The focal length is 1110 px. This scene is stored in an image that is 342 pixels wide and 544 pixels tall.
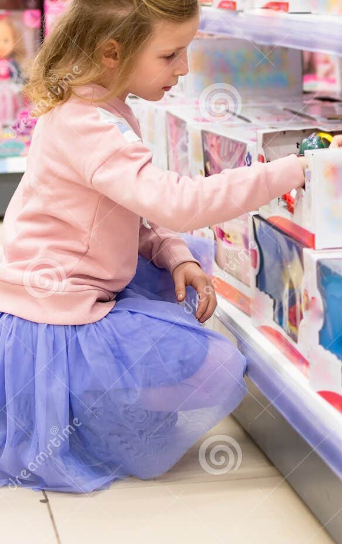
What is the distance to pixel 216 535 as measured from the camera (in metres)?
1.57

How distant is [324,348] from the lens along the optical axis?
5.04 ft

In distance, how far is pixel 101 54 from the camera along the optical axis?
1680mm

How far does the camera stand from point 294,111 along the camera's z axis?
209 cm

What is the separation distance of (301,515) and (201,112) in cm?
98

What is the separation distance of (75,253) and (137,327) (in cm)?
15

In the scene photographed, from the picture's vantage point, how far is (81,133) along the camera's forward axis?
5.37 ft

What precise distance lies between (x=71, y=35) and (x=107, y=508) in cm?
72

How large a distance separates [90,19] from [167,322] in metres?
0.48

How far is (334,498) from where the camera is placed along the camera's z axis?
1.55 meters

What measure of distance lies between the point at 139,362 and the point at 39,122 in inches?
16.5

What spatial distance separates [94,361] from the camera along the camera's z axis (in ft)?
5.49

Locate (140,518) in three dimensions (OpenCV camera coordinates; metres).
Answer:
(-0.04, 0.36, 1.63)

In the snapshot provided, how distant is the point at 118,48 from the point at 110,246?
0.31 meters

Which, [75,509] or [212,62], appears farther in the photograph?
[212,62]

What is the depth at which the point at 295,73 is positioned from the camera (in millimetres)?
2485

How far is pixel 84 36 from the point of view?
1.68m

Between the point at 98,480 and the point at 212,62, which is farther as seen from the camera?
the point at 212,62

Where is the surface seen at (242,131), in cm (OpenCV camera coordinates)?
(13, -25, 197)

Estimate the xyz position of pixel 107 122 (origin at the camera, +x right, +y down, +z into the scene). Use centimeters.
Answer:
(-9, -22, 163)

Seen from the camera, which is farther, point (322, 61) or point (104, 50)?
point (322, 61)
